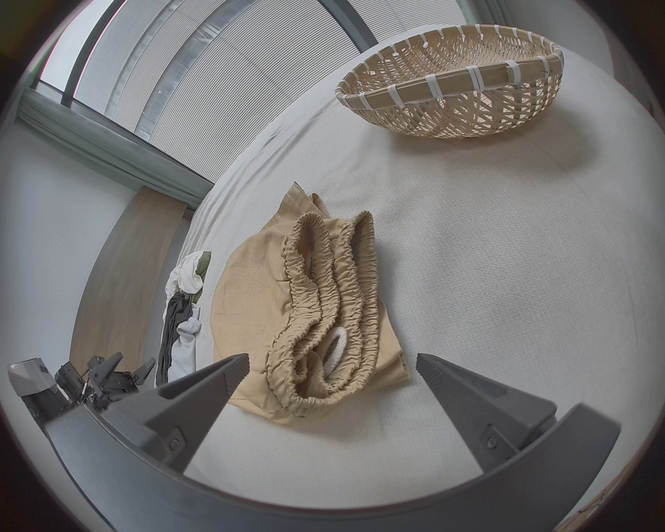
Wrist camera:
point 479,330 distance to camera (centimeters) ... 8.7
point 361,156 camera depth (centimeters) ... 20.7
point 384,400 distance from viewpoint (centimeters) ... 10.8
Euclidean distance point 384,400 to point 479,330 (centimeters) ... 8.0
further back: point 490,246 or point 271,257 ... point 271,257
range to point 473,286 (centimeters) ... 9.7
depth at point 283,268 (centimeters) ... 15.6
